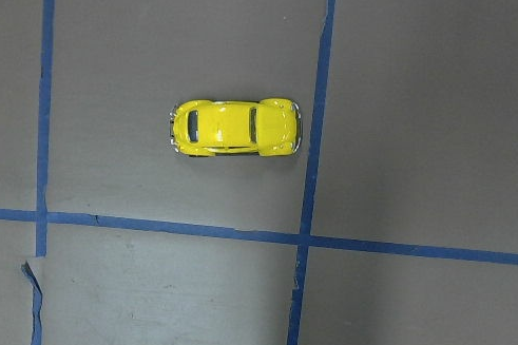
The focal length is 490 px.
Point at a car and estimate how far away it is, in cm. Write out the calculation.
Position in the image: (264, 128)
Opposite edges: (171, 128), (301, 126)
Size in pixels = sqrt((301 - 171)**2 + (128 - 126)**2) = 130 px
True size ~ 11.1 cm
Depth = focal length * true size / size in pixels = 490 * 11.1 / 130 = 41.8 cm
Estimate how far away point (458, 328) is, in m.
0.455
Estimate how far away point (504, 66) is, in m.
0.424
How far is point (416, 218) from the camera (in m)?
0.442
